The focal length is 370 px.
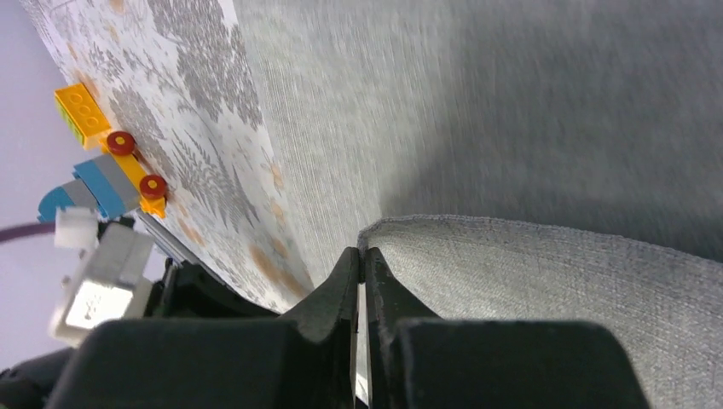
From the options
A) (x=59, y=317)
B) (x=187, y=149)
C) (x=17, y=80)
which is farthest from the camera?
(x=17, y=80)

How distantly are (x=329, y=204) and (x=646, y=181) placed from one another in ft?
0.449

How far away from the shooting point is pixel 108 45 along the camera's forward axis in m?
0.321

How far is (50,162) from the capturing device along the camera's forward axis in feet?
1.956

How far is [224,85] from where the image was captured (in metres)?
0.211

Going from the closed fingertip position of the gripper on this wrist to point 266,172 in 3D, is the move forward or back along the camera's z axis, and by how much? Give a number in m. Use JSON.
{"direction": "forward", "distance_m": 0.081}

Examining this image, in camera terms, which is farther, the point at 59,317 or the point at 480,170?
the point at 59,317

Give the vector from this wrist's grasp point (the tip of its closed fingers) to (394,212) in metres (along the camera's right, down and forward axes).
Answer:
(0.013, -0.017, 0.006)

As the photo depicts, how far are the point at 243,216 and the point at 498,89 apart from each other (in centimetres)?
24.9

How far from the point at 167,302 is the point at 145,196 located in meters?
0.244

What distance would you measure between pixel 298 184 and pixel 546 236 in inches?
5.31

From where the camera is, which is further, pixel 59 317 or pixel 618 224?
pixel 59 317

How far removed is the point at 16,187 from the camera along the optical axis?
57.6cm

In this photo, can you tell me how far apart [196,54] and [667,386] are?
0.841ft

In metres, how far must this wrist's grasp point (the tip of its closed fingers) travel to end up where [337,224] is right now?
0.051

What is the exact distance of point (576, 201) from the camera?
0.315 ft

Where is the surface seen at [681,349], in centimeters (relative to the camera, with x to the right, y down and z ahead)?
(7.8, 3.5, 9.0)

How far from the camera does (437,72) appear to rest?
0.105m

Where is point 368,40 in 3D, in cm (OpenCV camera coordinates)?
(0.1, -5.4, 11.8)

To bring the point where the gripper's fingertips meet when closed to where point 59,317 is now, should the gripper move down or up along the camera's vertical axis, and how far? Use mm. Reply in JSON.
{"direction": "down", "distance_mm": 36}

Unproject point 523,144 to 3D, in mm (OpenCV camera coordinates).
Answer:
(42, -17, 98)

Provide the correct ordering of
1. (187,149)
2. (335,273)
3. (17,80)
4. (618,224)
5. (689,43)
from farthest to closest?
1. (17,80)
2. (187,149)
3. (335,273)
4. (618,224)
5. (689,43)

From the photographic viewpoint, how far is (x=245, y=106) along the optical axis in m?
0.206

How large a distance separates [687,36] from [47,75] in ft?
2.460

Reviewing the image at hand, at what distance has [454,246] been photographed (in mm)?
128

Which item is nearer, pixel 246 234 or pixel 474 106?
pixel 474 106

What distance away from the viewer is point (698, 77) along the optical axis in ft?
0.227
